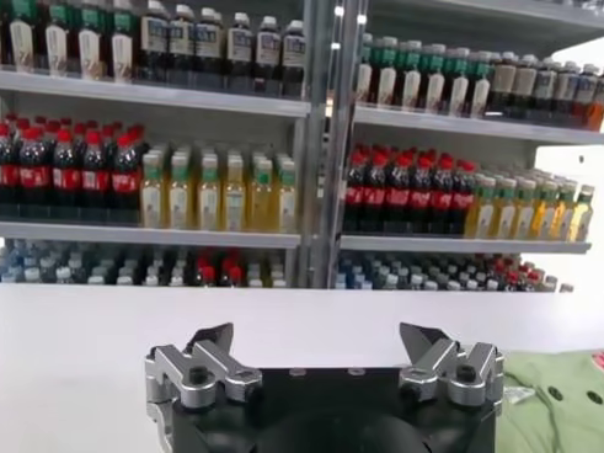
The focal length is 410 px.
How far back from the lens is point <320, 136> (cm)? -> 104.1
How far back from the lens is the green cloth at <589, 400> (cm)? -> 38.5
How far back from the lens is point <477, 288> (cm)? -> 131.8
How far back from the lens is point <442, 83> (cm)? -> 115.9
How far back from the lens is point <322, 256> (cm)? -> 106.3
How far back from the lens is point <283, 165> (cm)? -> 111.7
